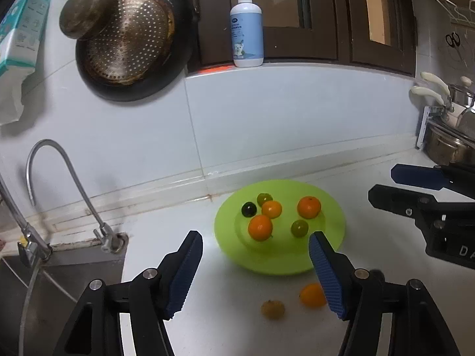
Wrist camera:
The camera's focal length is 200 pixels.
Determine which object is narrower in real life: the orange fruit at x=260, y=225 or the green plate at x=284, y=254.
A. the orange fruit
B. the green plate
A
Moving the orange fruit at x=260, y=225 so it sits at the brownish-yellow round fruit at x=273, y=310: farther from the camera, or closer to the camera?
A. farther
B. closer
B
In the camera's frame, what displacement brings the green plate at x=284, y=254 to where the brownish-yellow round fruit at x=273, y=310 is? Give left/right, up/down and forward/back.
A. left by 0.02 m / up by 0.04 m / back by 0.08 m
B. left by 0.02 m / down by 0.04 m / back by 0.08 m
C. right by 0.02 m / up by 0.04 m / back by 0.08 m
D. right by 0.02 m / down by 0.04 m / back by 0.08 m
B
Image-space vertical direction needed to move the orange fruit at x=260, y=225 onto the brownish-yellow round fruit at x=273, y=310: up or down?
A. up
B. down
B
